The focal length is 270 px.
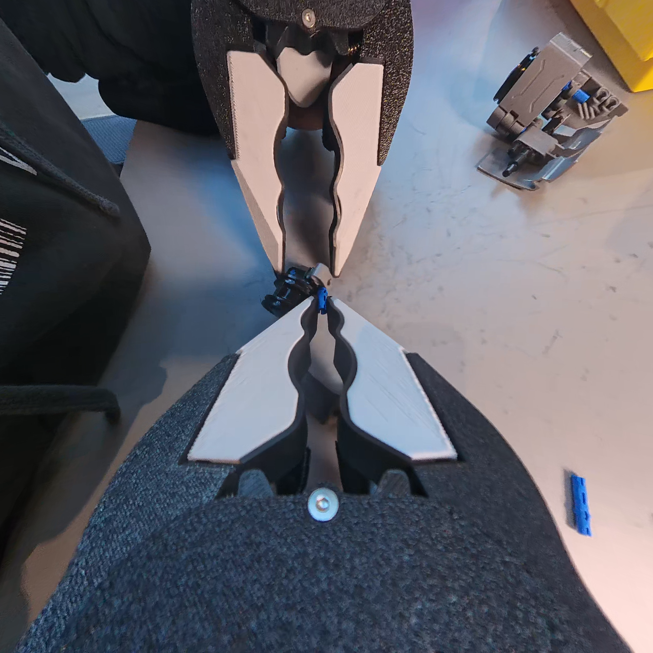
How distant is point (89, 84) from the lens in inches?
11.79

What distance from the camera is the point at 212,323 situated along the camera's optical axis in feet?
0.604

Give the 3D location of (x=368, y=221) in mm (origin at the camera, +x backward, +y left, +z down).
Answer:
(-194, -30, -74)

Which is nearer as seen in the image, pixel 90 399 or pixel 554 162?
pixel 90 399

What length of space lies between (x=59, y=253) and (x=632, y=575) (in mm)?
304

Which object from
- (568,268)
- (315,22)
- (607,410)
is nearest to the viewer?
(315,22)

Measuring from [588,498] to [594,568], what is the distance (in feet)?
0.091

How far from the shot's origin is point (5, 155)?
0.409 ft

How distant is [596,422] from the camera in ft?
0.460

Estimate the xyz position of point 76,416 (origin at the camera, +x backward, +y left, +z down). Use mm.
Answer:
(-175, 159, 57)

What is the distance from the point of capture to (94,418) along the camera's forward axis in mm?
172

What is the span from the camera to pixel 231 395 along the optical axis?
79mm

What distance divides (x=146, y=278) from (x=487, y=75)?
1.034 ft

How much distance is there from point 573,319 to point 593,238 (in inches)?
2.30

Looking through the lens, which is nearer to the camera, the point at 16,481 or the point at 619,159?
the point at 16,481

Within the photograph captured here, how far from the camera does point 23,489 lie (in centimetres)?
16.1

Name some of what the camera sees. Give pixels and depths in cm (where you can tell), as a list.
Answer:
- small blue pin (320, 298)
- grey brick-built assembly (551, 120): 18.7 cm
- wheel assembly (291, 288): 15.9 cm
- yellow bin (618, 35): 20.1 cm

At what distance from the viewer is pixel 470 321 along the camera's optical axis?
6.45 inches
